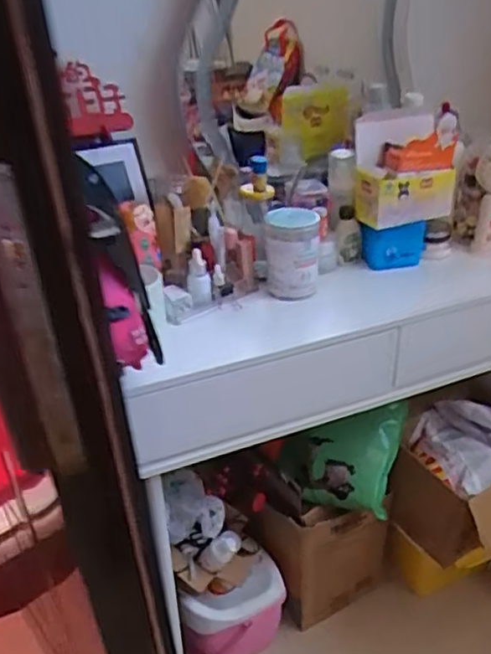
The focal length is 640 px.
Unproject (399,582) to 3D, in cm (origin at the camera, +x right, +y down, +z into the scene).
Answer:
(34.8, 57.6, 136.8)

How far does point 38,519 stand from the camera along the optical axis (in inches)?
63.78

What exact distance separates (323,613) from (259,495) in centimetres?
35.6

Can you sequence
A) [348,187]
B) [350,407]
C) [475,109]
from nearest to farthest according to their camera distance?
1. [350,407]
2. [348,187]
3. [475,109]

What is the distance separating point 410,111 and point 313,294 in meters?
0.354

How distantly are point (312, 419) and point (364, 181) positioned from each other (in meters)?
0.385

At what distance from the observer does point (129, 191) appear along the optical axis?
1099mm

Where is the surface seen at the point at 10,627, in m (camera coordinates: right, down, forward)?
(-0.505, 0.643, 1.328)

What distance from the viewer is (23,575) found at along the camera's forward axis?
1.376m

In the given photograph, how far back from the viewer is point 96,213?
0.562 meters

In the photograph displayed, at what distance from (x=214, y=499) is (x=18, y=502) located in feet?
2.231

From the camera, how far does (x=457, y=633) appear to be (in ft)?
4.150

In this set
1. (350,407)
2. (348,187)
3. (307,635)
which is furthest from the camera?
(307,635)

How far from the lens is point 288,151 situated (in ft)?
4.338

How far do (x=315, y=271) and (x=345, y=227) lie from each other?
0.351 feet

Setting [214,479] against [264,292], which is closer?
[264,292]

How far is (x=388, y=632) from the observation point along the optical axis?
4.204 feet

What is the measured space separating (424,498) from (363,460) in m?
0.136

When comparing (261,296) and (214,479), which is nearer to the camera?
(261,296)

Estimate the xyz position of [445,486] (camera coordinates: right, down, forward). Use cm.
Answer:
(34.9, 27.8, 107.5)

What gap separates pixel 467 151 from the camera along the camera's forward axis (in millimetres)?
1187

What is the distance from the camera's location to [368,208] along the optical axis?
1.074 metres

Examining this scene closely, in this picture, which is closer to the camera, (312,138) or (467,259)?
(467,259)
